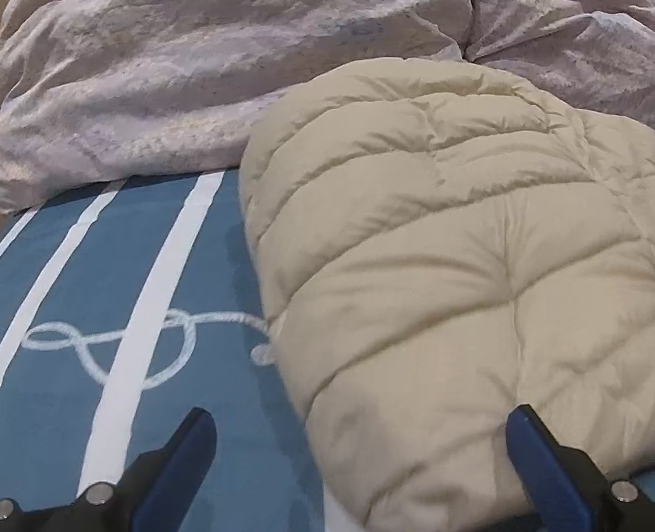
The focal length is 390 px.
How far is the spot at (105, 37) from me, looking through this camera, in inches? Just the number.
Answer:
13.3
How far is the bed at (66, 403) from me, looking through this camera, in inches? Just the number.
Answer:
7.6
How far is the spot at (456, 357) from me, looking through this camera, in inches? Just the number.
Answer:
4.7
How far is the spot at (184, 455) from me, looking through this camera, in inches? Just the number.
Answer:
3.3
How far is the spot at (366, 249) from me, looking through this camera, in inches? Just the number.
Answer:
6.2
